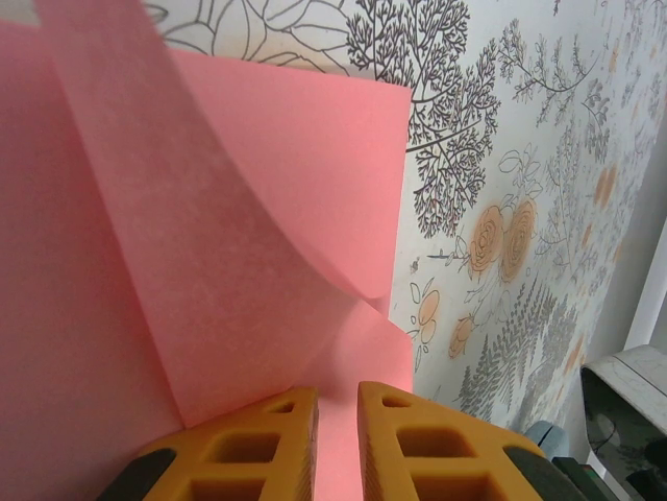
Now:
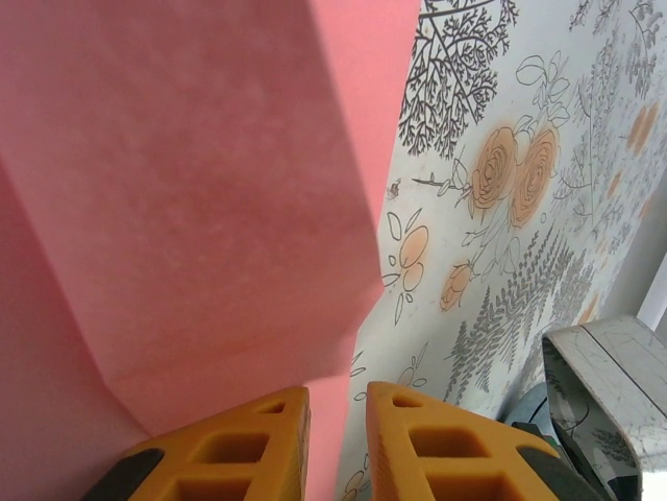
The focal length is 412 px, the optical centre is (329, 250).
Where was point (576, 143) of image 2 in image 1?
[550, 207]
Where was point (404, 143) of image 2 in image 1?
[422, 230]
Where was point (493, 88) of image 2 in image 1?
[483, 179]
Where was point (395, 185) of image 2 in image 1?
[415, 262]
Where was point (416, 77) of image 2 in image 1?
[429, 183]
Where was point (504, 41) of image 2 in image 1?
[489, 145]
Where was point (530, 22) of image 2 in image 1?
[507, 128]
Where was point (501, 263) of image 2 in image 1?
[496, 313]
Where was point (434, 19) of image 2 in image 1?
[440, 143]
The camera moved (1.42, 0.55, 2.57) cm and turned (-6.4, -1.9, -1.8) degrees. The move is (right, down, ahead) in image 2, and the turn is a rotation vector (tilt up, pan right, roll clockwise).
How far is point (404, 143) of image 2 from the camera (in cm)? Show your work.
In image 1: (422, 230)
Lens distortion: small
Without the rotation = (422, 230) rotated by (6.4, 1.9, 1.8) degrees = (439, 186)
Disparity in y = 186 - 143 = 43 px
Pixels from centre = 186 - 250 = -64 px
Depth = (focal length * move down - pixels from centre * move ahead) / disparity = (412 * 0.55 - (-64) * 2.57) / 43 = (226.6 - (-164.48)) / 43 = 391.08 / 43 = 9.1 cm
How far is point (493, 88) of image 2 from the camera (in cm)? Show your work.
In image 1: (483, 179)
Lens distortion: small
Without the rotation = (483, 179) rotated by (6.4, 1.9, 1.8) degrees = (506, 135)
Disparity in y = 135 - 88 = 47 px
Pixels from centre = 135 - 250 = -115 px
Depth = (focal length * move down - pixels from centre * move ahead) / disparity = (412 * 0.55 - (-115) * 2.57) / 47 = (226.6 - (-295.55)) / 47 = 522.15 / 47 = 11.1 cm
